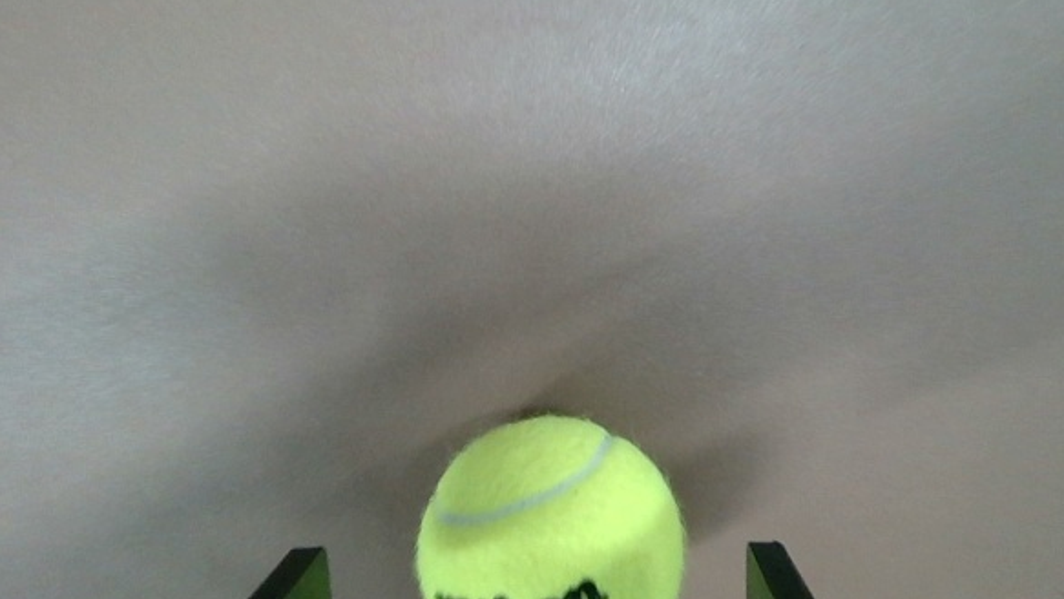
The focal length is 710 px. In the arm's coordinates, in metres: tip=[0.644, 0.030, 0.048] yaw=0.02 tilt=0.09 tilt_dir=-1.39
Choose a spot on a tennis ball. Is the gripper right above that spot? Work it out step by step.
Tennis ball: at (552, 526)
Going straight down, the gripper lands at: (539, 559)
Gap right in the image ≈ 0.003 m
Gap up in the image ≈ 0.009 m
Image right, in the arm's axes = (cos(yaw), sin(yaw)) = (cos(0.02), sin(0.02)) = (1.000, 0.020)
Image up, in the arm's axes = (-sin(yaw), cos(yaw)) = (-0.020, 1.000)
Move = gap right × image right + gap up × image up = 0.003 × (1.000, 0.020) + 0.009 × (-0.020, 1.000) = (0.003, 0.009) m
Target = tip + move = (0.644, 0.030) + (0.003, 0.009) = (0.647, 0.039) m
Length of the move = √(0.003² + 0.009²) = 0.009 m
Lined up (within 0.02 m)? 0.009 < 0.02, so yes
